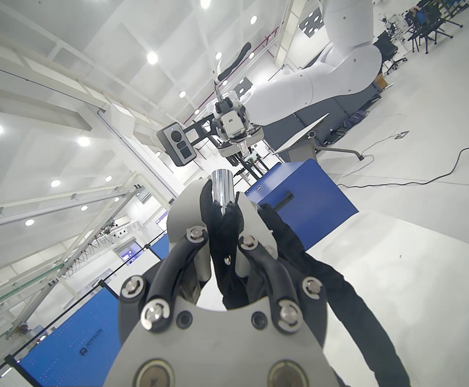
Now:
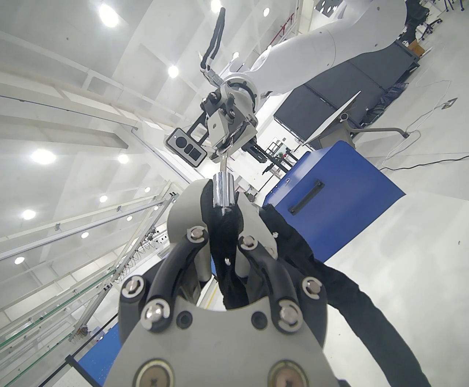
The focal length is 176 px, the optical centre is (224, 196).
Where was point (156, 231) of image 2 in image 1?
[114, 224]
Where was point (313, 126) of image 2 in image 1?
[283, 138]
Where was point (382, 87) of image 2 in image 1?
[346, 112]
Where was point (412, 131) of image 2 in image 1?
[366, 155]
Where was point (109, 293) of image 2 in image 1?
[54, 289]
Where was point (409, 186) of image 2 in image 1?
[360, 203]
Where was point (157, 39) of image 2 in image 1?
[139, 21]
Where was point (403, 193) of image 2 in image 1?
[357, 210]
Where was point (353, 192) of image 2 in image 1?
[316, 205]
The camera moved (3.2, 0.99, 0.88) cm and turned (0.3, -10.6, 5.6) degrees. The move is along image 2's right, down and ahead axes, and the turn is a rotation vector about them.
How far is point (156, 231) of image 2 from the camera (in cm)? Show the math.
Same point in image 1: (114, 224)
Lens distortion: small
Corrected for the turn = (114, 224) rotated by (-0.3, 10.6, -5.6) degrees = (158, 231)
Shift in x = 158 - 156 = 2 px, too small to triangulate
Estimated depth: about 691.9 cm
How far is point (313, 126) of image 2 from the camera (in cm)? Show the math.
Same point in image 1: (283, 138)
Lens distortion: small
Corrected for the turn = (283, 138) rotated by (-0.3, 10.6, -5.6) degrees = (315, 127)
Shift in x = 315 - 313 = 2 px, too small to triangulate
Estimated depth: about 361.6 cm
